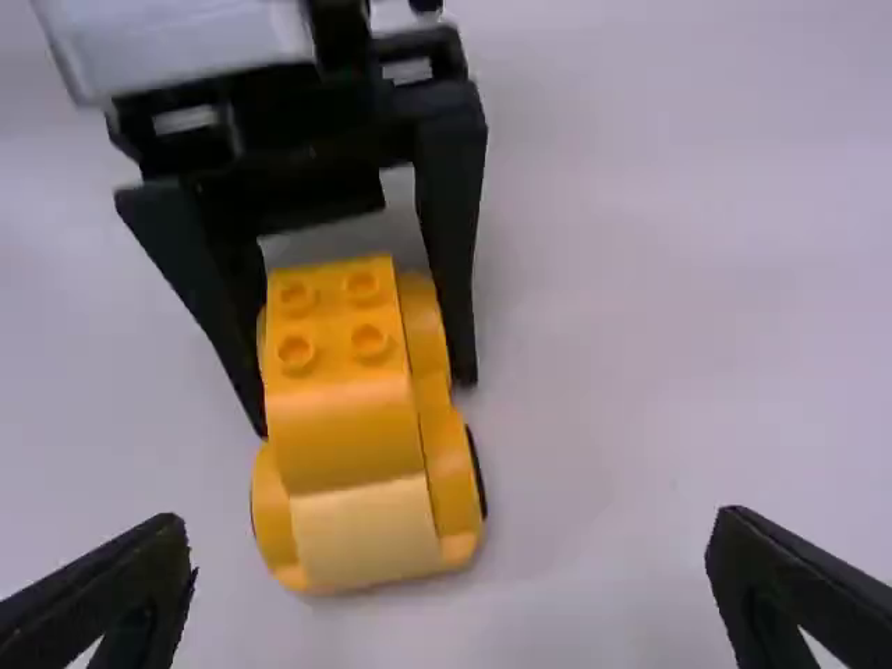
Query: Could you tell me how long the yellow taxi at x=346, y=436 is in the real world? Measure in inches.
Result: About 3.3 inches, I think.
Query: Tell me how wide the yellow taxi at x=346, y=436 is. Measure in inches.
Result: Just about 1.9 inches.
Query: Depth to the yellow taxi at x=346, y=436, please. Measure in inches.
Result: I'd estimate 4.9 inches.
